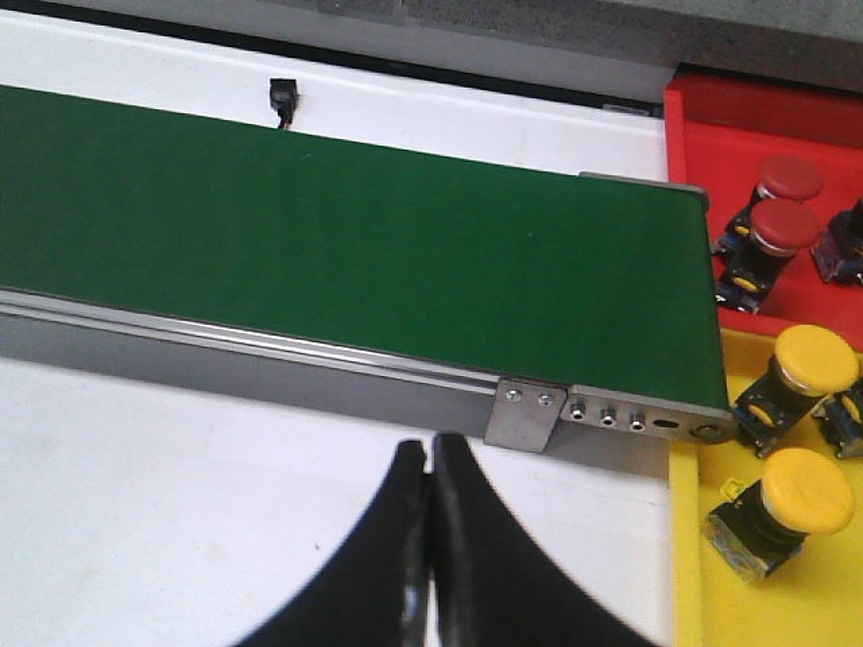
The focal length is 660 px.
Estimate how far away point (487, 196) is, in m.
0.39
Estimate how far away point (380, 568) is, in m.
0.07
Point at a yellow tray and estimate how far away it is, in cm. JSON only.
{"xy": [807, 605], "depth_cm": 32.6}
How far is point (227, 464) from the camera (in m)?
0.35
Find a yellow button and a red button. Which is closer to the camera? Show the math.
Yellow button: pixel (807, 495), depth ≈ 27.9 cm
Red button: pixel (792, 178), depth ≈ 40.1 cm
Comparison: 27.9 < 40.1
Answer: yellow button
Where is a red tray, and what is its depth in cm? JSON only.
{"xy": [726, 124], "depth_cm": 54.4}
